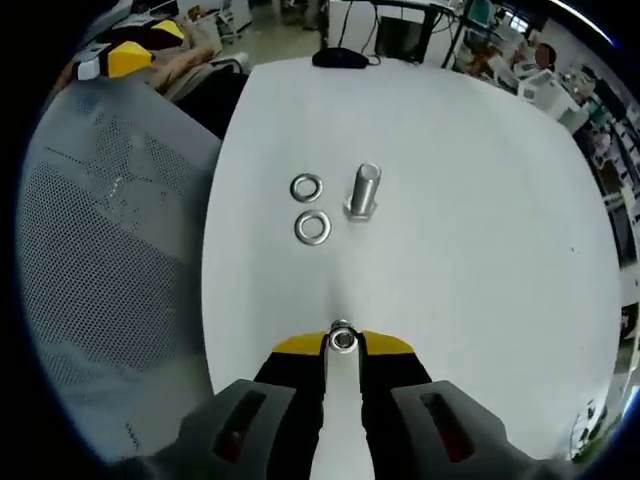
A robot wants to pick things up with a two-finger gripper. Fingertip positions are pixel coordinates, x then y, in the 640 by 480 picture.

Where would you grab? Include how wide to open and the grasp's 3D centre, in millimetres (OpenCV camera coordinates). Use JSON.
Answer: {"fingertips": [[337, 188], [389, 197]], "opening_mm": 47, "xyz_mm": [26, -43, 183]}

